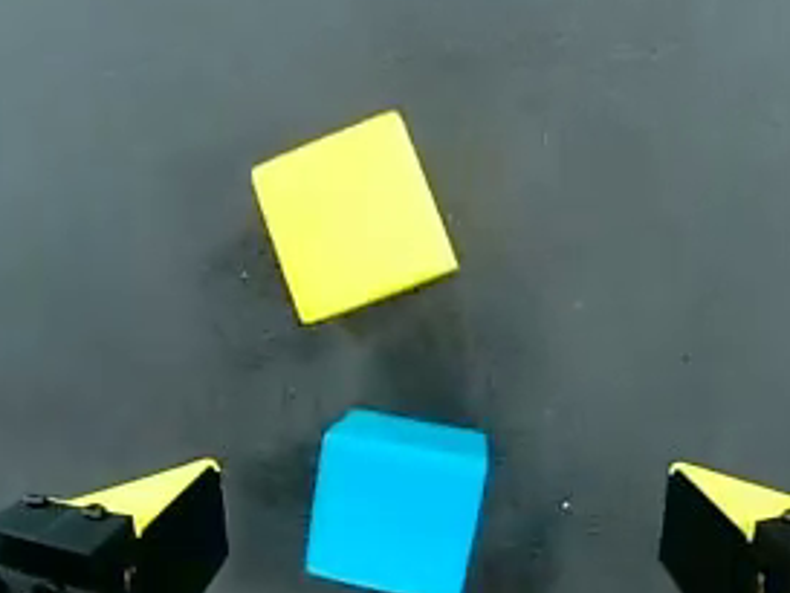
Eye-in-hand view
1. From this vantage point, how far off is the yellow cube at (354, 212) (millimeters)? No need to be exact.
106 mm.
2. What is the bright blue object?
It is a blue block.
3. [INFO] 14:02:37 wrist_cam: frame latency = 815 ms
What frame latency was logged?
The logged frame latency was 815 ms.
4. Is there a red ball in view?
No, there is no red ball in view.
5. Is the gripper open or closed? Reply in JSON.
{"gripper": "open"}
